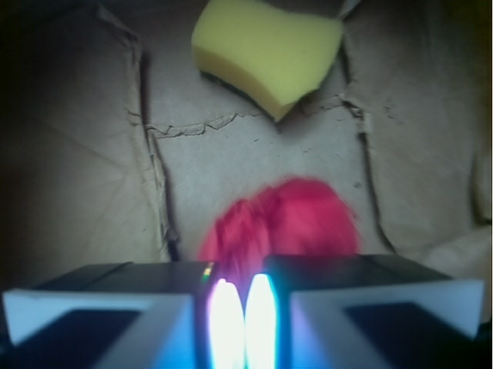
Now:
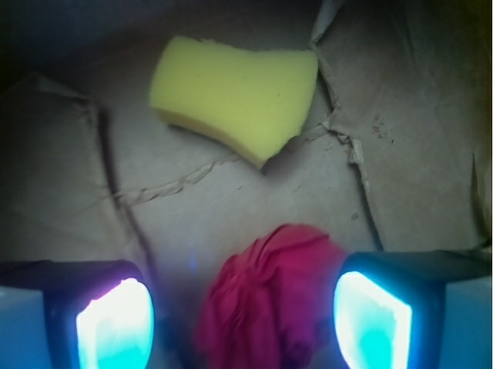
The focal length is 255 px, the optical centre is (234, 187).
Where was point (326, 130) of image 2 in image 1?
[342, 101]
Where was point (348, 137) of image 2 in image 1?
[361, 111]
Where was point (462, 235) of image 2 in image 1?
[456, 219]
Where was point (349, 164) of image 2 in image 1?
[358, 135]
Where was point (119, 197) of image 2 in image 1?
[148, 128]
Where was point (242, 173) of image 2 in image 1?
[260, 126]
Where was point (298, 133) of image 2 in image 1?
[317, 87]
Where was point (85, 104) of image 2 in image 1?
[132, 41]
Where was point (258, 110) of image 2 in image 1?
[284, 62]
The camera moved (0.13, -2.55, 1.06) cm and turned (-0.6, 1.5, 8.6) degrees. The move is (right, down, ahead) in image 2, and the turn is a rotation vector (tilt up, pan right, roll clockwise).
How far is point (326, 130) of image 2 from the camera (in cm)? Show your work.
Same point in image 1: (342, 101)
Lens distortion: small
With the camera's turn undone = (342, 101) rotated by (0.6, -1.5, -8.6) degrees = (321, 84)
Shift in y = 84 − 130 = -46 px
Pixels from centre = 84 − 187 = -103 px
Depth = (focal length × move down − pixels from centre × move ahead) ÷ shift = (255 × (-2.55) − (-103) × 1.06) ÷ (-46) = (-650.25 − (-109.18)) ÷ (-46) = -541.07 ÷ (-46) = 11.8 cm
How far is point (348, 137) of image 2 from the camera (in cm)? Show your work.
Same point in image 1: (361, 111)
Lens distortion: small
With the camera's turn undone = (361, 111) rotated by (0.6, -1.5, -8.6) degrees = (340, 92)
Shift in y = 92 − 137 = -45 px
Pixels from centre = 92 − 187 = -95 px
Depth = (focal length × move down − pixels from centre × move ahead) ÷ shift = (255 × (-2.55) − (-95) × 1.06) ÷ (-45) = (-650.25 − (-100.7)) ÷ (-45) = -549.55 ÷ (-45) = 12.2 cm
